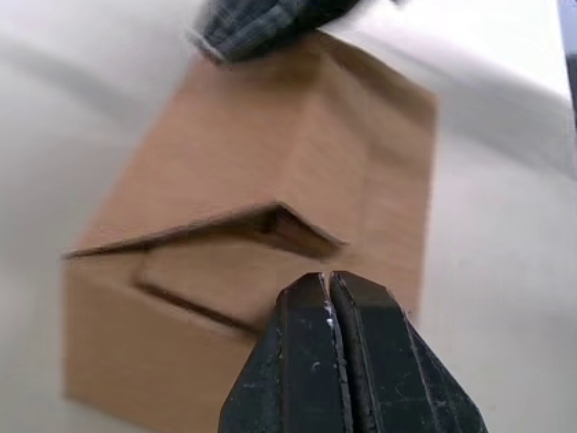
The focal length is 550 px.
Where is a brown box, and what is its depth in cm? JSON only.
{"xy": [283, 165], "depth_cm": 10.7}
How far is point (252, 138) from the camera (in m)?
0.114
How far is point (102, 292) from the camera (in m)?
0.095
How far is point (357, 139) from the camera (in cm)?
13.0
